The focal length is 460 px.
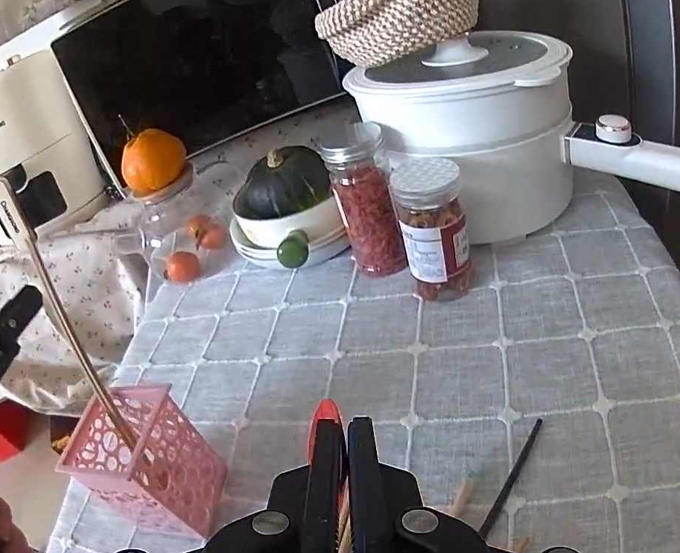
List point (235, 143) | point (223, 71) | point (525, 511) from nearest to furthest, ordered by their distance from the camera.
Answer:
point (525, 511) → point (223, 71) → point (235, 143)

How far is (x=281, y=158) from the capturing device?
0.502 meters

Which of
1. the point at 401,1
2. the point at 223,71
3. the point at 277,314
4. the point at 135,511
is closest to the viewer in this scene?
the point at 135,511

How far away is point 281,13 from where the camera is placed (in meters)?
0.531

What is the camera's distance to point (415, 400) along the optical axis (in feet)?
1.120

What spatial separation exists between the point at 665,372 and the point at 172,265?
1.783 ft

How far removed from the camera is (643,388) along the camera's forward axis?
0.279m

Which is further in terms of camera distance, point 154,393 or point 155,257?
point 155,257

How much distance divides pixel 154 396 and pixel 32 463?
0.858 metres

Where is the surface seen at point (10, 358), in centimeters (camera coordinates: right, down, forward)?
(-14.8, 3.3, 16.4)

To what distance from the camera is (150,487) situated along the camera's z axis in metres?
0.248

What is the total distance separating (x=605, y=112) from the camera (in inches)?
19.83

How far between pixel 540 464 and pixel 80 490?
1.315 ft

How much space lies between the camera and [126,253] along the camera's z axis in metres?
0.626

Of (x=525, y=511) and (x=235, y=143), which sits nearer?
(x=525, y=511)

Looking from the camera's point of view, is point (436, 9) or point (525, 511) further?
point (436, 9)

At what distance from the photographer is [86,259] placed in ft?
2.004

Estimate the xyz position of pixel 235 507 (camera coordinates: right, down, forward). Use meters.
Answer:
(-0.079, 0.172, 0.307)

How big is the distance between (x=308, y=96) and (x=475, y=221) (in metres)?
0.325

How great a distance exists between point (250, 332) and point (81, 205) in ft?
1.311

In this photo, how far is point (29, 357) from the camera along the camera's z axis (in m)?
0.641

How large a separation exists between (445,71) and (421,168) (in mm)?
105

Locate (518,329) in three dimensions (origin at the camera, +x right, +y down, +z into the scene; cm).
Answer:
(14.9, 4.3, 36.3)
